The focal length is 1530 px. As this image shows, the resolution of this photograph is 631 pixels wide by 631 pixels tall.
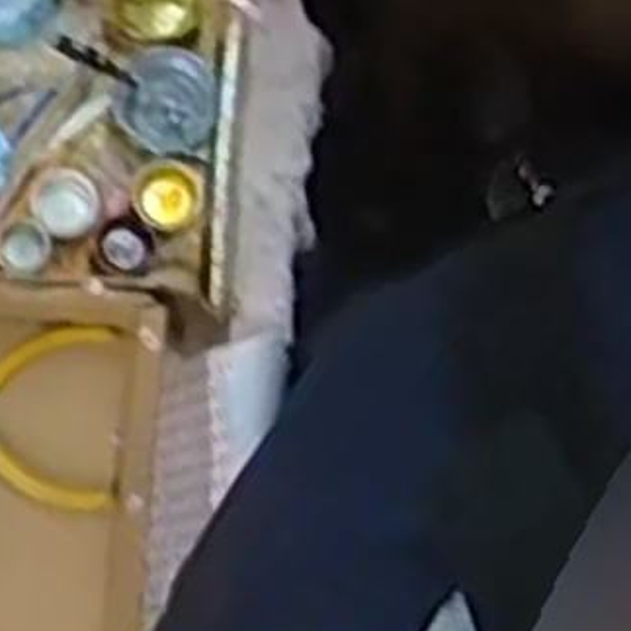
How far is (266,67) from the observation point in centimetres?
75.4

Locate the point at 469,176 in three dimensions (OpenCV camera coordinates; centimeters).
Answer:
(13.5, -12.3, 137.4)

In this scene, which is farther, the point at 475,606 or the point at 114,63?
the point at 114,63

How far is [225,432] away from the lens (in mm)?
712

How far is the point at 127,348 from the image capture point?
2.373 ft

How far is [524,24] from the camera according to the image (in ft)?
3.513

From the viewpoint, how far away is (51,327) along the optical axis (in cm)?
72.4

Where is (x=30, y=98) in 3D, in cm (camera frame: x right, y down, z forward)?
(-14.0, -10.7, 74.2)

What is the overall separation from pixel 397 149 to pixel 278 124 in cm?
64.2

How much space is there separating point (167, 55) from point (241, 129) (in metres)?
0.061

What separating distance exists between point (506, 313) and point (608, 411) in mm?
59

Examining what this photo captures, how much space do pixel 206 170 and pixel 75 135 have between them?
0.067m

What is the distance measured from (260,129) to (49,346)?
0.482 ft

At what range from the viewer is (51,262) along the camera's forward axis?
0.733 m

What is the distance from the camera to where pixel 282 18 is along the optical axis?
2.549ft

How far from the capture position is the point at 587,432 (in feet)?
0.918

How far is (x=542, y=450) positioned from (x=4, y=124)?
0.505 meters

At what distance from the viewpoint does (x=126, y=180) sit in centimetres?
74.6

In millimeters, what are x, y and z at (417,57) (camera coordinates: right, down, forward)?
(74, -188, 1123)
